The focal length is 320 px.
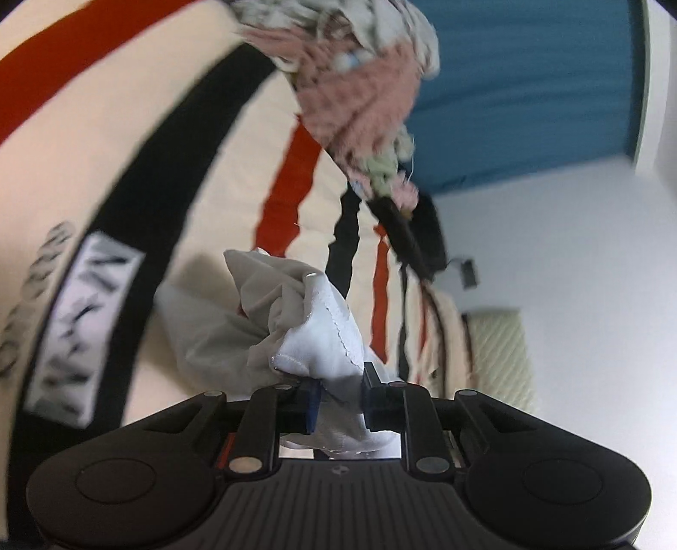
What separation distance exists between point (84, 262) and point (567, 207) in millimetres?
2150

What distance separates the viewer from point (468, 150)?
1.694 m

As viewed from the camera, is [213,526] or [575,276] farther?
[575,276]

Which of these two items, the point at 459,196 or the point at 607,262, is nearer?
the point at 607,262

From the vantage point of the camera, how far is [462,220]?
6.140 ft

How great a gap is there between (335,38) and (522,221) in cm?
145.6

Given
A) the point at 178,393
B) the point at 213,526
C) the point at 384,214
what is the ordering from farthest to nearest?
the point at 384,214 > the point at 178,393 > the point at 213,526

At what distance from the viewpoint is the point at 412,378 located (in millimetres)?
905

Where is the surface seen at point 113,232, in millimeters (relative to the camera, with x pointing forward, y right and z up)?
(223, -192, 39)

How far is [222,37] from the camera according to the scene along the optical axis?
1.279 ft

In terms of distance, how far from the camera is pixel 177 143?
30.6 cm

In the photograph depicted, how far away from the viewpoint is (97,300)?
19.8 centimetres

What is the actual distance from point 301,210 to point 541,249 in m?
1.598

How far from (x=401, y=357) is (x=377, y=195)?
30.61 inches

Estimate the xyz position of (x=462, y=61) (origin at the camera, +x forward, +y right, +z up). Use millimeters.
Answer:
(1276, 626, 1107)

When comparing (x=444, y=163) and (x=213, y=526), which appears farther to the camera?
(x=444, y=163)

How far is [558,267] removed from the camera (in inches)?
58.29

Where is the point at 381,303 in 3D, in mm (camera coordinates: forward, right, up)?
(798, 108, -72)

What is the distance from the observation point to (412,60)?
0.981 meters

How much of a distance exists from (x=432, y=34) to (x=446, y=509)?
4.910 ft

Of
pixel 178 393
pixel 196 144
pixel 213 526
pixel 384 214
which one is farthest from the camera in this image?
pixel 384 214

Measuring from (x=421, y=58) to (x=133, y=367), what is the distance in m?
1.339

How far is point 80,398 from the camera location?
0.162 meters
